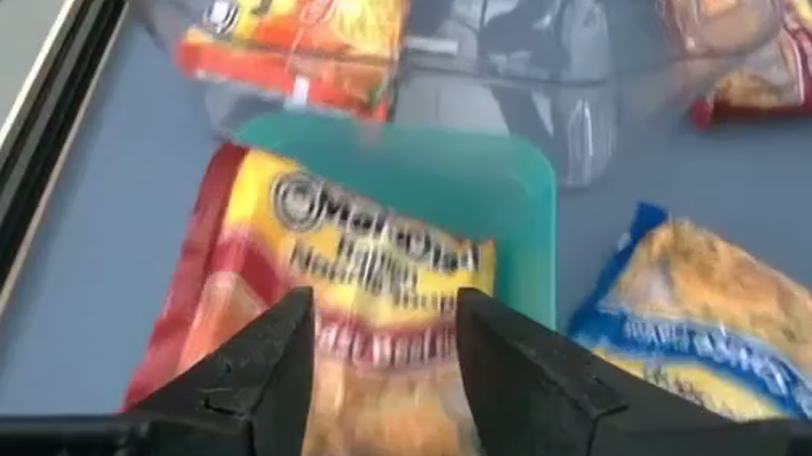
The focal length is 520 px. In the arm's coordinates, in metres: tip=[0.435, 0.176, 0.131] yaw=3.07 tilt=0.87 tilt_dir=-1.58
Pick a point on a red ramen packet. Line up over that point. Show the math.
Red ramen packet: pixel (287, 232)
Spot straight below the gripper: (386, 388)
Offset right in the image ~ -0.034 m
Offset up in the image ~ 0.051 m
Image right, in the arm's axes = (cos(yaw), sin(yaw)) = (cos(3.07), sin(3.07)) = (-0.997, 0.072)
Image up, in the arm's axes = (-sin(yaw), cos(yaw)) = (-0.072, -0.997)
Move = offset right * image right + offset up * image up = -0.034 * (-0.997, 0.072) + 0.051 * (-0.072, -0.997) = (0.030, -0.053) m
Goal = tip + move = (0.435, 0.176) + (0.030, -0.053) = (0.465, 0.123) m
Distance to move = sqrt(0.030**2 + (-0.053)**2) = 0.061 m
Already lined up (within 0.02 m)? 0.061 >= 0.02, so no
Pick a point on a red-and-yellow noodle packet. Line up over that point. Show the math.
Red-and-yellow noodle packet: pixel (296, 36)
Spot straight below the gripper: (386, 388)
Offset right in the image ~ -0.037 m
Offset up in the image ~ 0.167 m
Image right, in the arm's axes = (cos(yaw), sin(yaw)) = (cos(3.07), sin(3.07)) = (-0.997, 0.072)
Image up, in the arm's axes = (-sin(yaw), cos(yaw)) = (-0.072, -0.997)
Move = offset right * image right + offset up * image up = -0.037 * (-0.997, 0.072) + 0.167 * (-0.072, -0.997) = (0.025, -0.169) m
Goal = tip + move = (0.435, 0.176) + (0.025, -0.169) = (0.460, 0.007) m
Distance to move = sqrt(0.025**2 + (-0.169)**2) = 0.171 m
Already lined up (within 0.02 m)? 0.171 >= 0.02, so no
